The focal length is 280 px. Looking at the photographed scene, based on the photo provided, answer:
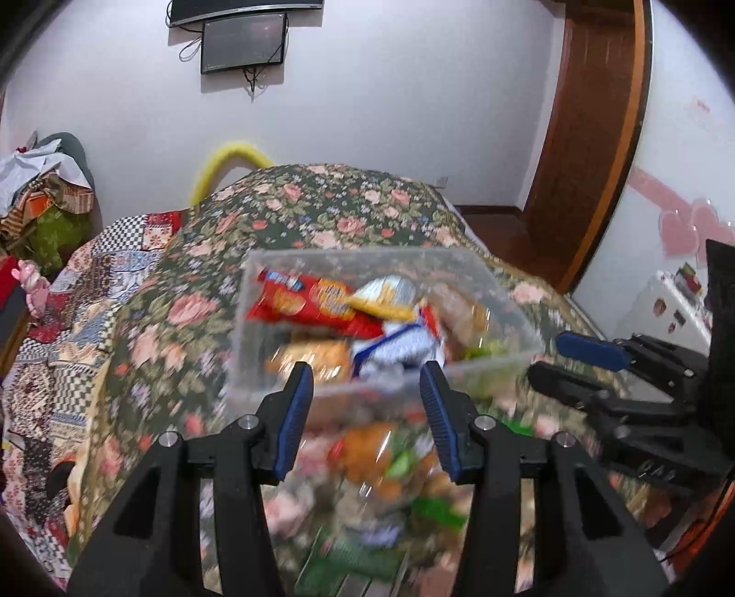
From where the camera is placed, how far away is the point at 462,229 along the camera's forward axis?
2.102 feet

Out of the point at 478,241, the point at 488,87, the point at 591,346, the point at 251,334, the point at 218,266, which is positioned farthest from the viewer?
the point at 488,87

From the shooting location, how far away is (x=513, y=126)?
1.56 m

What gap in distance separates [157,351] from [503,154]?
2.22 meters

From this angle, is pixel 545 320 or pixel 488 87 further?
pixel 488 87

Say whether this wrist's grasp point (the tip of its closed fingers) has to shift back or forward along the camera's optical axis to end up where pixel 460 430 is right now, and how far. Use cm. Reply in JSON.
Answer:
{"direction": "back", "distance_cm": 5.7}

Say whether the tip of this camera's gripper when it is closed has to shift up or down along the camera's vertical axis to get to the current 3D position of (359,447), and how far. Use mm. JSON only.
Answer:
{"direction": "down", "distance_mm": 68}

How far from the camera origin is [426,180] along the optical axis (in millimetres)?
1707

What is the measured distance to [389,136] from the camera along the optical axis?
1.42 meters

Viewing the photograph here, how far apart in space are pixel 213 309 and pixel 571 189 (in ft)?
7.08

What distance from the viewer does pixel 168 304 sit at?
0.29 metres

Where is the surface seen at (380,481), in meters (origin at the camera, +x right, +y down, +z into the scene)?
(0.007, 0.120, 0.156)

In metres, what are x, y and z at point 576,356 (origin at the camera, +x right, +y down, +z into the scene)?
(0.141, 0.040, 0.150)

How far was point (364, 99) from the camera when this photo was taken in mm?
1222

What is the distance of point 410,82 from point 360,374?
5.242 ft

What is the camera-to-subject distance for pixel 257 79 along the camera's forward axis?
3.177 ft

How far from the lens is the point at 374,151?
145.7 cm

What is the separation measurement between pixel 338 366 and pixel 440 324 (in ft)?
0.37

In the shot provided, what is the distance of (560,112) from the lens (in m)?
1.36

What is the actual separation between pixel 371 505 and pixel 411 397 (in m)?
0.09

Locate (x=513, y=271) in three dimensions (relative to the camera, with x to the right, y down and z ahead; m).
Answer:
(0.247, -0.043, 0.437)

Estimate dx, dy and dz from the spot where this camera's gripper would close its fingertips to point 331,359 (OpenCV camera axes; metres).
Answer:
(-0.025, 0.007, 0.053)

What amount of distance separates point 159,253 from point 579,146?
2.38m

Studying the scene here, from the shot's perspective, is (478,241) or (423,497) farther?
(478,241)

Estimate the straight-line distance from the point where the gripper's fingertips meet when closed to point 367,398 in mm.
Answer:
68

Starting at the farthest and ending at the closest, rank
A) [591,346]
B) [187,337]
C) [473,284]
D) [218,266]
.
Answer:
[218,266] → [473,284] → [187,337] → [591,346]
